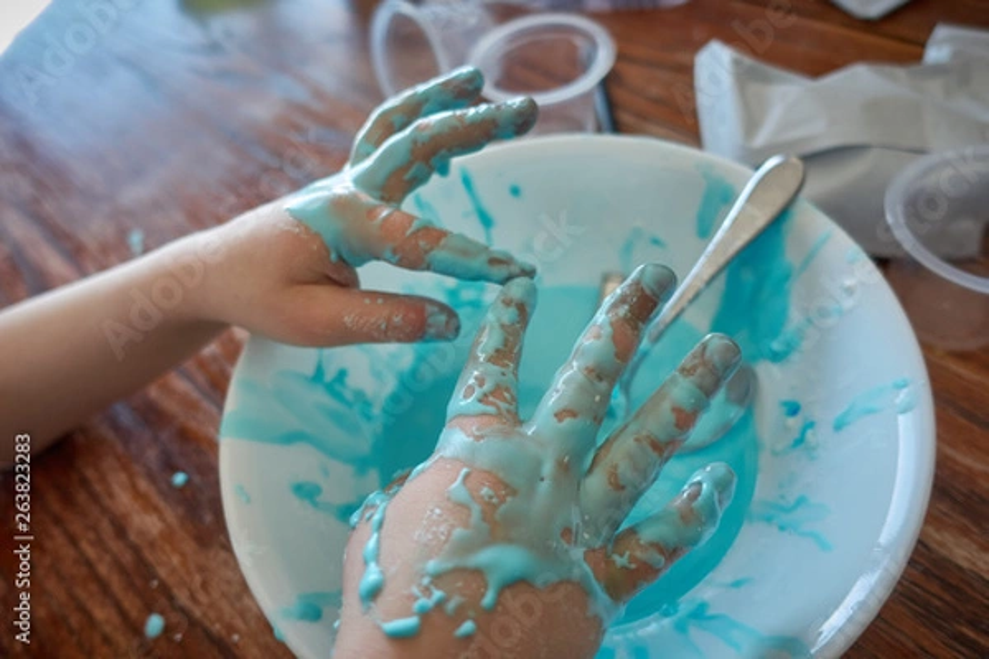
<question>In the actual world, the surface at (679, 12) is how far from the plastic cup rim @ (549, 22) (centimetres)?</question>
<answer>Roughly 7.1 cm</answer>
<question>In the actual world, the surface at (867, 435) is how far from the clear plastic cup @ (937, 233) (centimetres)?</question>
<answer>Roughly 14.0 cm</answer>
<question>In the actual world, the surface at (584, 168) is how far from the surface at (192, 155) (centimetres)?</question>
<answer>Roughly 22.9 cm</answer>
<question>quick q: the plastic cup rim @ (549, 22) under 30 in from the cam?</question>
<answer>Yes</answer>
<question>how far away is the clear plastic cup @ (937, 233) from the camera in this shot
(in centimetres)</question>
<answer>Roughly 45.3 cm</answer>
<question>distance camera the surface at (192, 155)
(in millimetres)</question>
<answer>Roughly 557 mm</answer>
